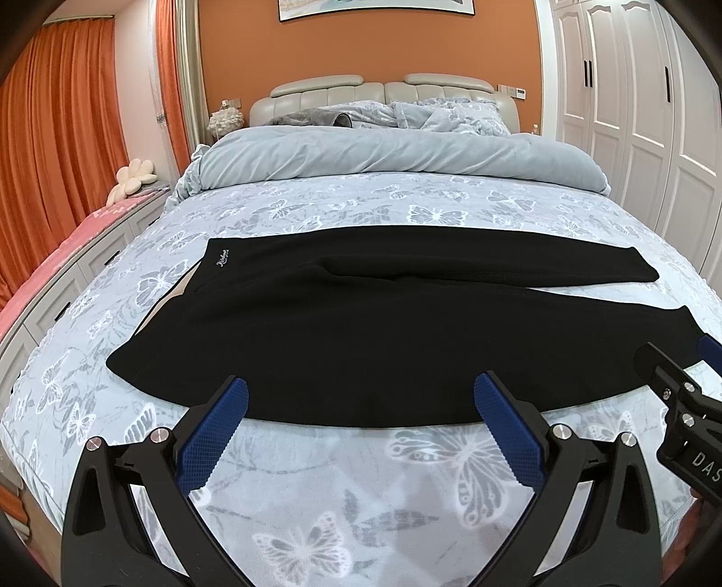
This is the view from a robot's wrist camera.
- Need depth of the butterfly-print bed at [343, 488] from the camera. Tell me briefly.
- The butterfly-print bed at [343, 488] appears at a camera distance of 174 mm.
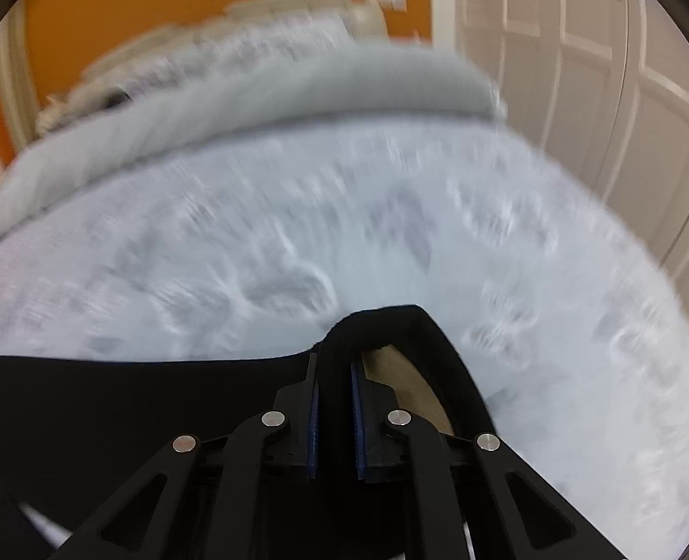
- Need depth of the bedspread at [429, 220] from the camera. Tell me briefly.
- The bedspread at [429, 220] appears at a camera distance of 271 mm.
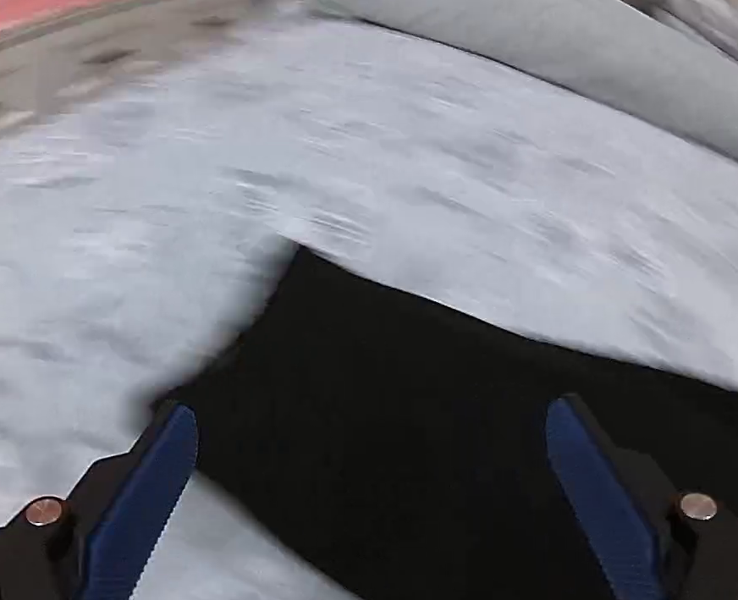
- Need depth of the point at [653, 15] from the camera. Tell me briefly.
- The point at [653, 15] appears at a camera distance of 1000 mm.
